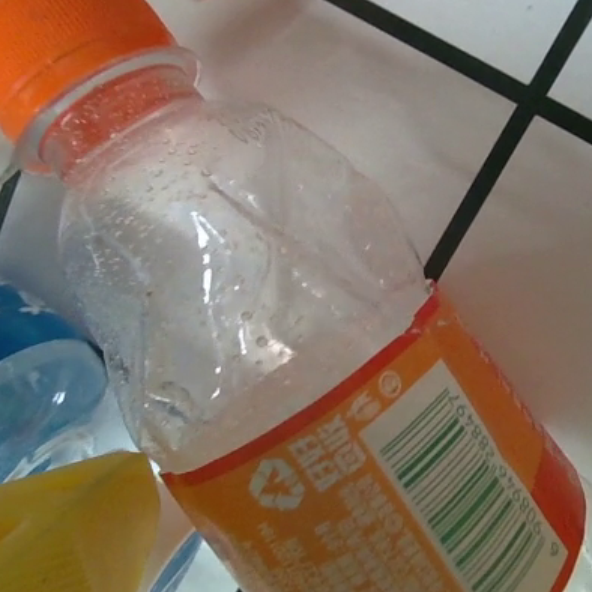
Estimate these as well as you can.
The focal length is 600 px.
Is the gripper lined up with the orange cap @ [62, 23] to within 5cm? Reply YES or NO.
NO
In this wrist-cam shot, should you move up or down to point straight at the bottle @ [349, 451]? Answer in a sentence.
Shift up.
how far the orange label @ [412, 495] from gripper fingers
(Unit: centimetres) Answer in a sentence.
I'd put it at 2.3cm.
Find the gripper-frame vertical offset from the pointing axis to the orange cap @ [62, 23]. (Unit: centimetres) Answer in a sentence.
You'd move 6.5cm up.
